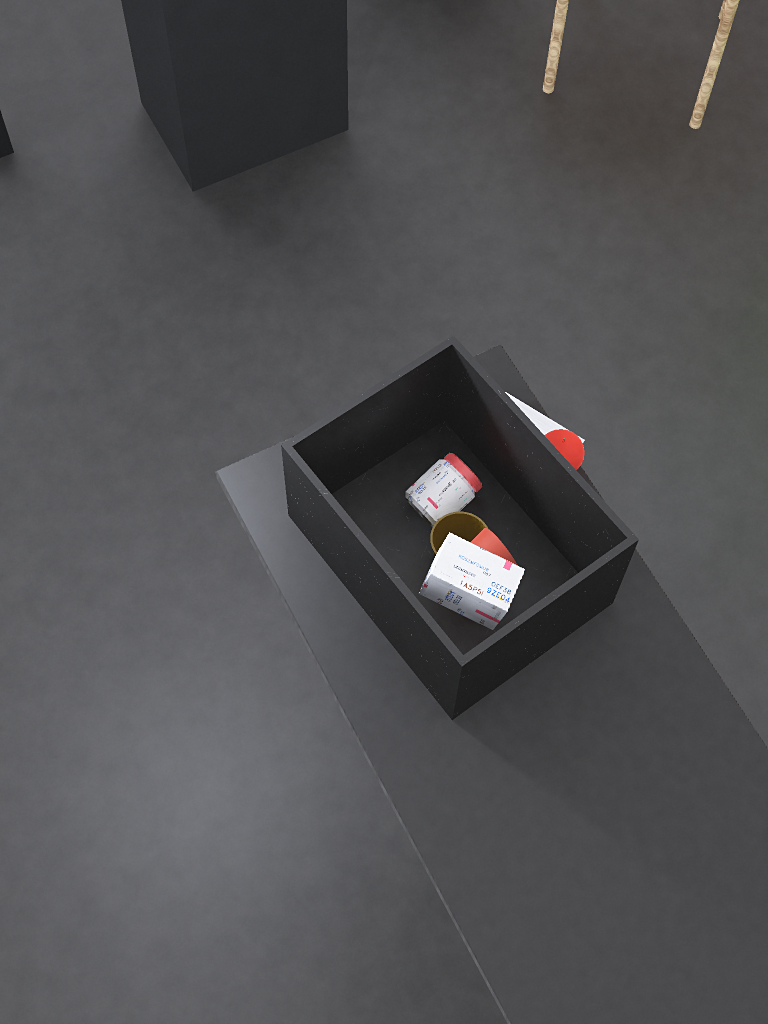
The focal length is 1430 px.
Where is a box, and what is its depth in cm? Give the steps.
Position in the image: (472, 581)
Edge pixels: (433, 562), (511, 601)
Apparent size = sqrt((511 - 433)^2 + (601 - 562)^2) = 87 px
Real size ≈ 11.5 cm
Distance from the camera = focal length * real size / apparent size = 1430 * 11.5 / 87 = 189.0 cm
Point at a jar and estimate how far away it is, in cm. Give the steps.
Position in the image: (443, 489)
Edge pixels: (420, 514), (467, 466)
Apparent size = sqrt((467 - 420)^2 + (514 - 466)^2) = 67 px
Real size ≈ 9.8 cm
Distance from the camera = focal length * real size / apparent size = 1430 * 9.8 / 67 = 209.2 cm
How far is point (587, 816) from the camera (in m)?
1.964
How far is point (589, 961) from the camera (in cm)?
187.9
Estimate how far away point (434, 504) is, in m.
2.084
